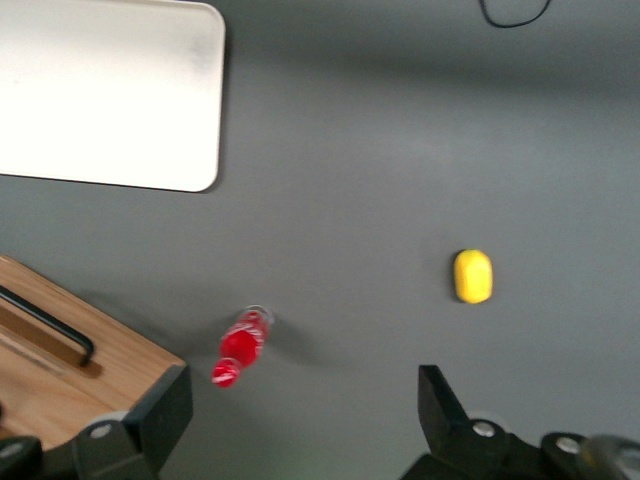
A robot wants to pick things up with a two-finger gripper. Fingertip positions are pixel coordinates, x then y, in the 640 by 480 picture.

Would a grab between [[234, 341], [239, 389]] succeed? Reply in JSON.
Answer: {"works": true}

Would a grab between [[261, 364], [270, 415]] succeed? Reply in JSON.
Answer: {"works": false, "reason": "misses"}

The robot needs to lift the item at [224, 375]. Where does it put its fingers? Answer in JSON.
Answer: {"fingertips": [[214, 351], [250, 370]]}

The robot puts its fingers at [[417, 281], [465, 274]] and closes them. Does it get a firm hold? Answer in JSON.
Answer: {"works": false, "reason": "finger_hits_object"}

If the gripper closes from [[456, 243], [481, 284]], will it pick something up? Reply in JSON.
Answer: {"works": false, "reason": "finger_hits_object"}

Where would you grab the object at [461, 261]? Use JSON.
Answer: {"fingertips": [[445, 277], [493, 271]]}

